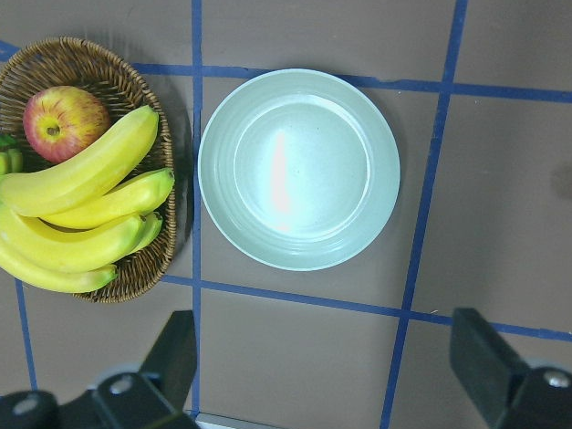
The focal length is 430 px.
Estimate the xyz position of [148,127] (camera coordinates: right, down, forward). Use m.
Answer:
(-0.125, -0.079, 0.389)

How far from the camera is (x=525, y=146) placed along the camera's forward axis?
0.388m

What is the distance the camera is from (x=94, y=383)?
1.882ft

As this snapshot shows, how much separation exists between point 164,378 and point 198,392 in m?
0.480

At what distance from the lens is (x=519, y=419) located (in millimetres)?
78

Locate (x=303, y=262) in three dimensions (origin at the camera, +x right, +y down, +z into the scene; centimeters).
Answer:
(1.8, 4.9, 43.9)

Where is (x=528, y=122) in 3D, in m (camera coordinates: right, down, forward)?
(0.219, -0.083, 0.382)

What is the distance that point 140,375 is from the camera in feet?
0.349

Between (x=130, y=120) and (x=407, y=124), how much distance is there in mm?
255

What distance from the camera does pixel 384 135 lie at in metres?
0.390

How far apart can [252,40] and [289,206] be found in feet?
0.539

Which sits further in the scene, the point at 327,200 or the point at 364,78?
the point at 327,200

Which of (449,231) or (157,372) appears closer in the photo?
(157,372)

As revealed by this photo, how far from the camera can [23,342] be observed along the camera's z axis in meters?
0.576

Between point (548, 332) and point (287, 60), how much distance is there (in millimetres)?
382

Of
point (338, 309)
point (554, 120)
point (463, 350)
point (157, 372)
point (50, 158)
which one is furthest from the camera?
point (338, 309)

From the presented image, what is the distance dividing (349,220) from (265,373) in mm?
227

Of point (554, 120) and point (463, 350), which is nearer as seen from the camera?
point (463, 350)

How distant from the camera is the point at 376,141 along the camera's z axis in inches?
15.62

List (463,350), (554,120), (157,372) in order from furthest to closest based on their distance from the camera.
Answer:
(554,120), (463,350), (157,372)

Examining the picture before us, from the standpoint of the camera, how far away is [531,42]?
363 millimetres

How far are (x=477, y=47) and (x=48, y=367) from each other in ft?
2.100

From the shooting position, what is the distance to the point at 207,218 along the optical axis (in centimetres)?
46.8
